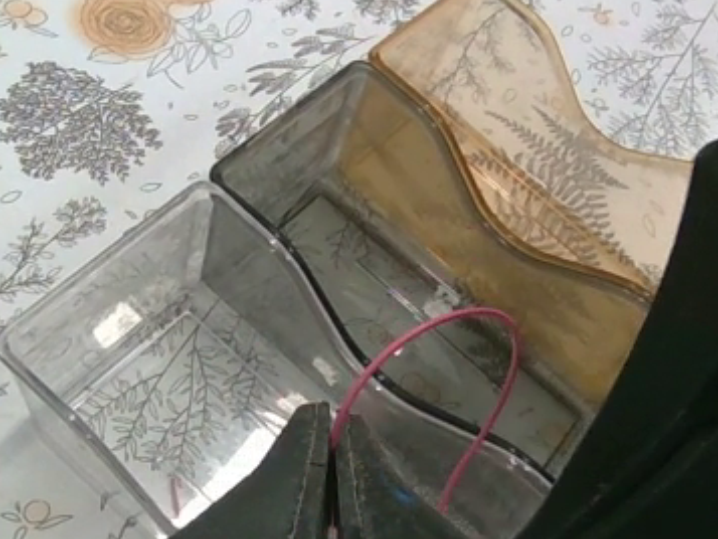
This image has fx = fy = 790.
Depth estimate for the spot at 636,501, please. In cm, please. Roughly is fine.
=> 14 centimeters.
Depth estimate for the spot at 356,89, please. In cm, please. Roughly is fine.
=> 29 centimeters.
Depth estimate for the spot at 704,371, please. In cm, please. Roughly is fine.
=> 12 centimeters.
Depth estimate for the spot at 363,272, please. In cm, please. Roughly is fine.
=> 32 centimeters.
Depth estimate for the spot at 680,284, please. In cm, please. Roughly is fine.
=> 13 centimeters.
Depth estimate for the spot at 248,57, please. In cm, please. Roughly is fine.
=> 36 centimeters.
